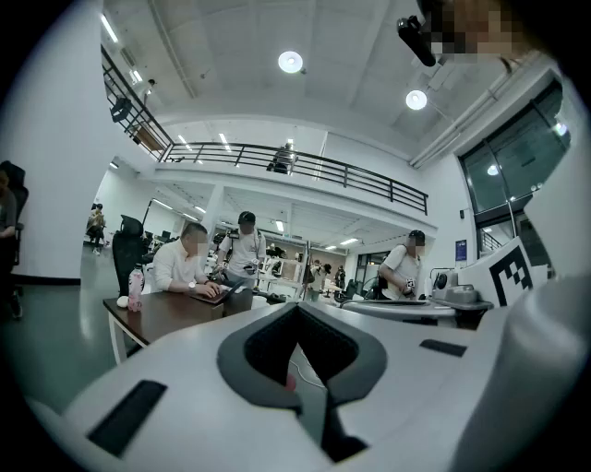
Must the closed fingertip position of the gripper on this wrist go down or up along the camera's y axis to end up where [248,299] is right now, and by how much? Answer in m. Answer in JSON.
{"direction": "down", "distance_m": 0.486}

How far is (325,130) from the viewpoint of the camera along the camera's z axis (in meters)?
3.399

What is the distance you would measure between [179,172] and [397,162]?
6034 mm

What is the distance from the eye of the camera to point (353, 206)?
2.720 m

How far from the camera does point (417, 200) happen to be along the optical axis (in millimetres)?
3162

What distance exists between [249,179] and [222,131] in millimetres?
3800

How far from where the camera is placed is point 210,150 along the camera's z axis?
304.0 centimetres

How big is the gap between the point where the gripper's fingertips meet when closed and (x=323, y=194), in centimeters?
279.0

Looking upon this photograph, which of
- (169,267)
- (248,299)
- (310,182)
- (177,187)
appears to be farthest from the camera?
(177,187)

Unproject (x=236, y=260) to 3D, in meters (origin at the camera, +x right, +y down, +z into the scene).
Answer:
(-0.729, 0.317, 1.631)

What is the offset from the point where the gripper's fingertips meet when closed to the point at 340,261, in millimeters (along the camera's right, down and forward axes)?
(2261, 1305, 6761)

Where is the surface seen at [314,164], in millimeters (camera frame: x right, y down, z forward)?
(445, -1698, 3122)

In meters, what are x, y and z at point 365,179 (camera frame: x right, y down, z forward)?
(1.709, -1.378, 3.098)

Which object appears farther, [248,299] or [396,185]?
[396,185]

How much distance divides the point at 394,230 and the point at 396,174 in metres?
1.705

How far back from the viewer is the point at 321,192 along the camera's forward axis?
106.38 inches

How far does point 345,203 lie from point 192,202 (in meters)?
5.005

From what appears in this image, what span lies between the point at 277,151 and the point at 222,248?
2.676 metres

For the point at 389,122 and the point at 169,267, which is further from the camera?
the point at 389,122

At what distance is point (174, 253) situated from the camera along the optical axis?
2.780 ft

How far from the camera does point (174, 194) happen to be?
3663 mm

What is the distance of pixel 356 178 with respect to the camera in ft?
10.129

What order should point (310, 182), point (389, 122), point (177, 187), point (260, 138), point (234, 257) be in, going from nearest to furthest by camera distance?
point (234, 257) < point (310, 182) < point (389, 122) < point (177, 187) < point (260, 138)

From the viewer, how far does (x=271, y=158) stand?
3.139m

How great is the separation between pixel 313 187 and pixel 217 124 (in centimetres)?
468.9

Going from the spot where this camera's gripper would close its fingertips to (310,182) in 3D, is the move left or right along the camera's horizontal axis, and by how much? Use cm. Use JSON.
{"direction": "right", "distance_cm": 28.6}

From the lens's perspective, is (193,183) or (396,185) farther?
(396,185)
